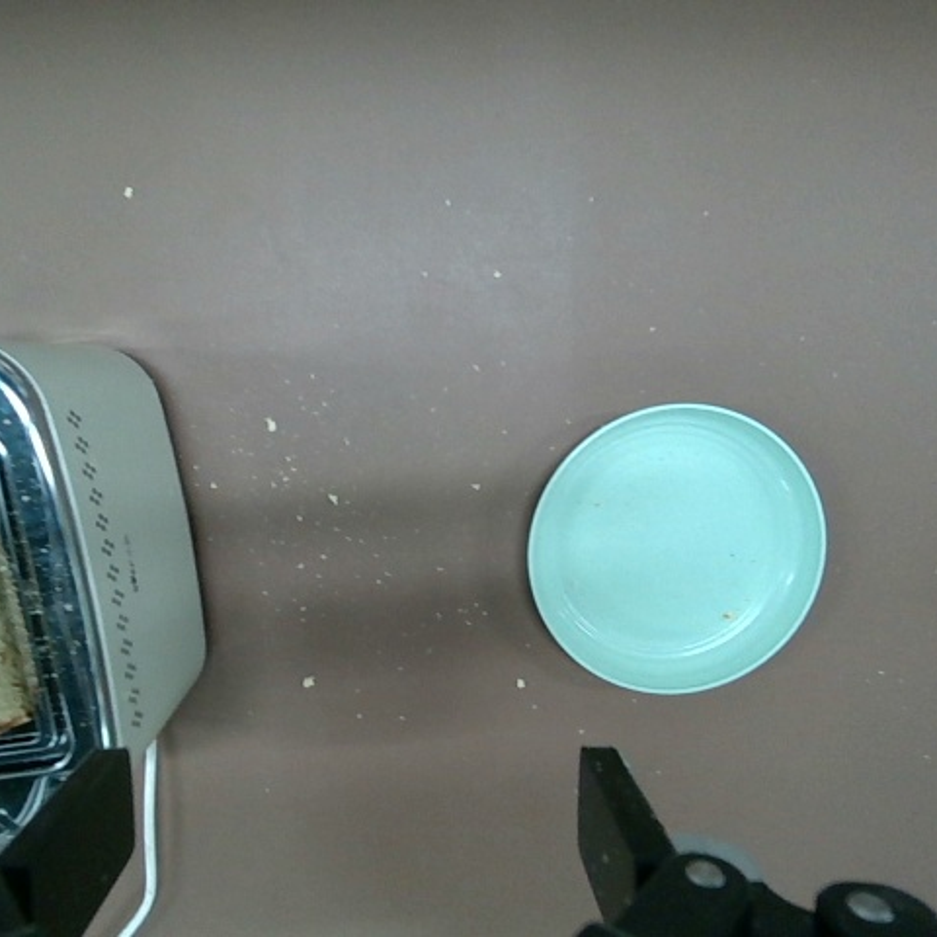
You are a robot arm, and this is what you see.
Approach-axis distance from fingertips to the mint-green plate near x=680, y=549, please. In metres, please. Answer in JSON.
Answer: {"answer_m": 0.357}
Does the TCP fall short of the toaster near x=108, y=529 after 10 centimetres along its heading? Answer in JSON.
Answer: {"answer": true}
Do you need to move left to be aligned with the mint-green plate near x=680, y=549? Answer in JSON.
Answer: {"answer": false}
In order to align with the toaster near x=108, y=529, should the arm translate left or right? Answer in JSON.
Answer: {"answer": "left"}
